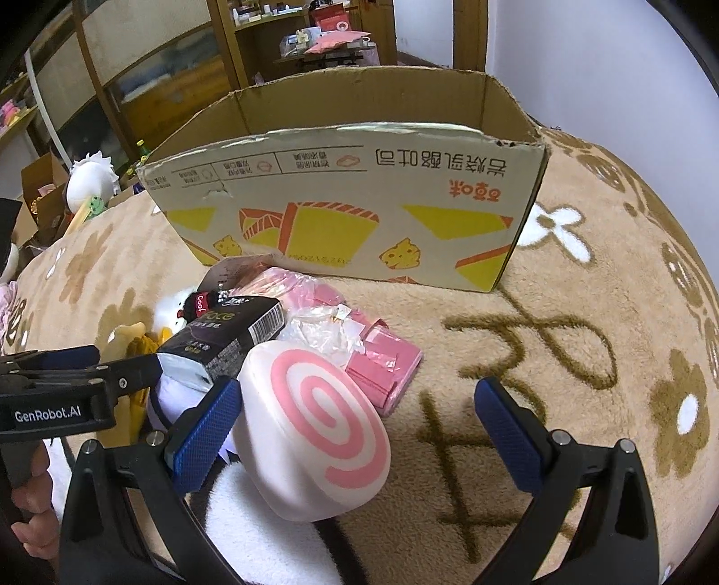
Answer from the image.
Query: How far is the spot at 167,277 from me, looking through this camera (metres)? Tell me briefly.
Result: Somewhere near 0.224 metres.
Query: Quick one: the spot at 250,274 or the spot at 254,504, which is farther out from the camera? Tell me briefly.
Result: My answer is the spot at 250,274.
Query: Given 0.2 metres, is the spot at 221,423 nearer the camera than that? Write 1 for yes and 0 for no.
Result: 1
